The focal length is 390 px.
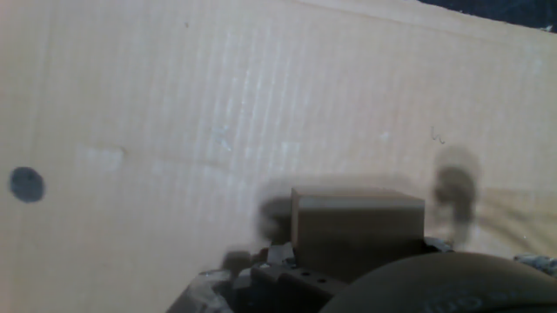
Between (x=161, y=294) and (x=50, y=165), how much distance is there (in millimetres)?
106

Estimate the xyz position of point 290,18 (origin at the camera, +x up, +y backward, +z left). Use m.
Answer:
(0.088, -0.248, -0.004)

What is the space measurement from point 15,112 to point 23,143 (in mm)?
19

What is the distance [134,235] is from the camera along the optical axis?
9.85 inches

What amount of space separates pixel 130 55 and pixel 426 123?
0.192m

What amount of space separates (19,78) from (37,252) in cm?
10.9

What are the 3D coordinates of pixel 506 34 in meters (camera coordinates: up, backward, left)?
(0.080, -0.255, -0.143)

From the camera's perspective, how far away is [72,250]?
0.249m

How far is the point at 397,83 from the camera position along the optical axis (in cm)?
25.2

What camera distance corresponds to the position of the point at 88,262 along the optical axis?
25.0 cm

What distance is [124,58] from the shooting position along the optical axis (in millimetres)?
245

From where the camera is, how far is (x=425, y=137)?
25.5 cm

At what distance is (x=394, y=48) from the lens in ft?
0.825

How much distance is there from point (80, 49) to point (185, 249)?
14.0cm

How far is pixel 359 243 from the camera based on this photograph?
0.172m

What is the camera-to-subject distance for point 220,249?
25.3cm

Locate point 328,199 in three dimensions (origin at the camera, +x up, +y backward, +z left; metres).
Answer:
(-0.018, -0.173, -0.019)

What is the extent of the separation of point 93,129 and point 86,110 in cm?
1.2
